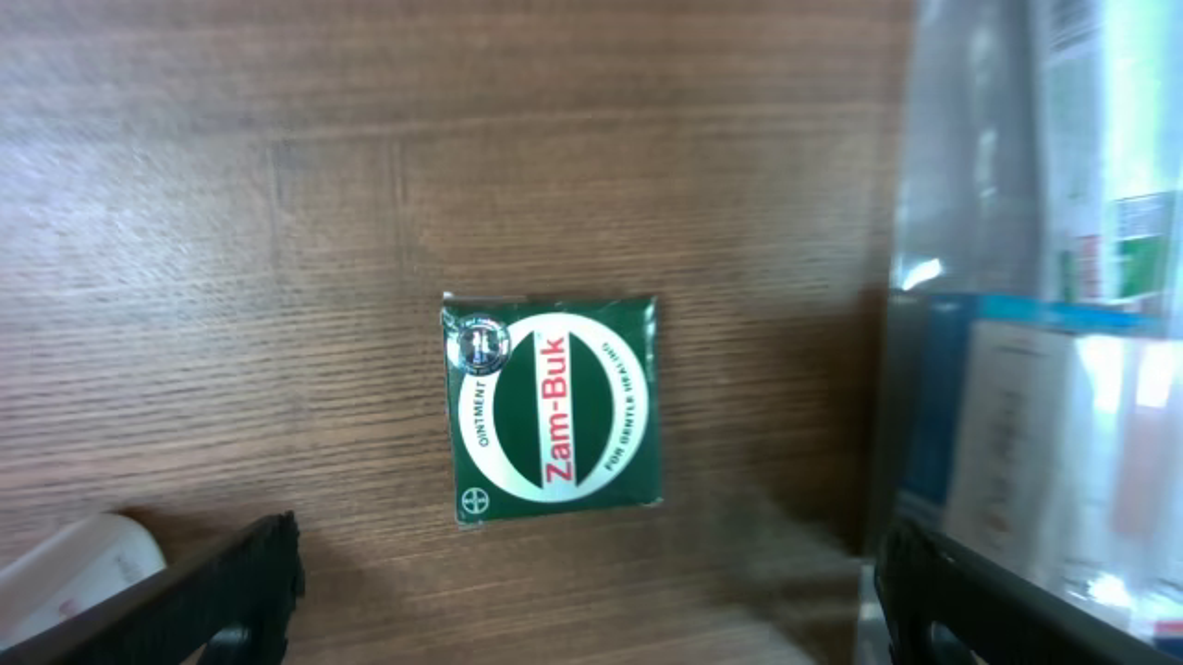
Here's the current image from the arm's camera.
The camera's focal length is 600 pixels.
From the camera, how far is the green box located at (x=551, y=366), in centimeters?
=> Depth: 17.7 centimeters.
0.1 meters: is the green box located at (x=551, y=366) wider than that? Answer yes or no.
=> no
